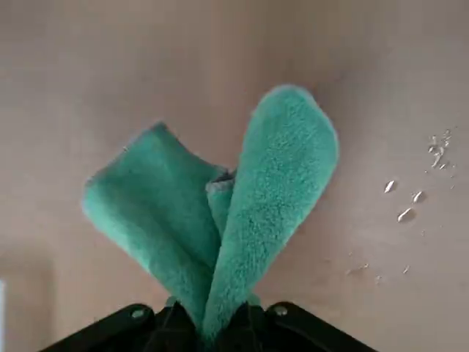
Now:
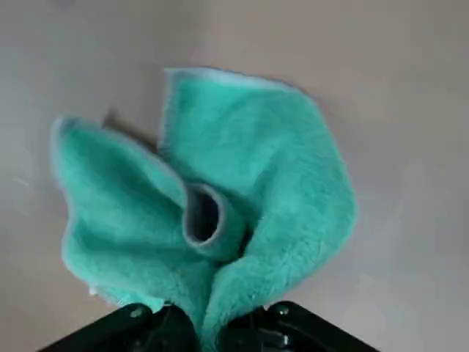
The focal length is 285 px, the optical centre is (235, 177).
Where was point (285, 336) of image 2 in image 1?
moved
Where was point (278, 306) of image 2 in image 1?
on the gripper
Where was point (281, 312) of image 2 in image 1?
on the gripper
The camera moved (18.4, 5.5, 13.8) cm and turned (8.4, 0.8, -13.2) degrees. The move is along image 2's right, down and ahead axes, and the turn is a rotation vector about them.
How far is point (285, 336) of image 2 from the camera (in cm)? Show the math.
Match in image 1: it moved, so can't triangulate
Depth ≈ 11.1 cm
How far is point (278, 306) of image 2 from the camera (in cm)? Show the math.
Match in image 1: it moves with the camera, so can't triangulate
Depth ≈ 11.8 cm
